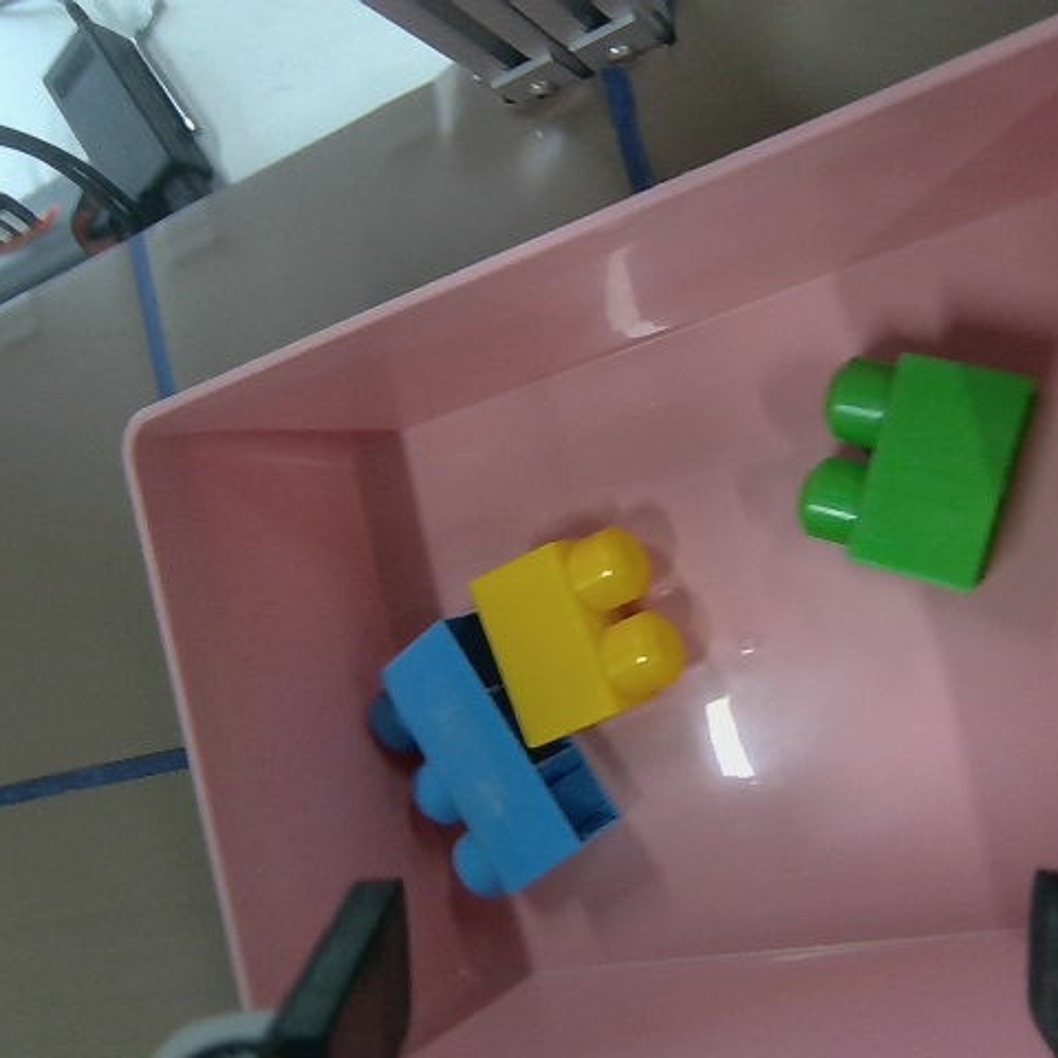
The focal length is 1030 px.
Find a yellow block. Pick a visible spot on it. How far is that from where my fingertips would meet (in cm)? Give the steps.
Where the fingertips would meet: at (712, 898), depth ≈ 16.0 cm
Yellow block: at (580, 662), depth ≈ 34.6 cm
Forward = object depth − fingertip depth = 34.6 − 16.0 = 18.6 cm
Right of the fingertips ≈ -3.1 cm
Down from the fingertips ≈ -1.3 cm
Straight-line distance = √(forward² + right² + down²) = √(18.6² + (-3.1)² + (-1.3)²) = 18.9 cm
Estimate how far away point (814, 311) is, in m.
0.34
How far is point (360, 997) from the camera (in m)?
0.12
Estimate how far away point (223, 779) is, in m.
0.34
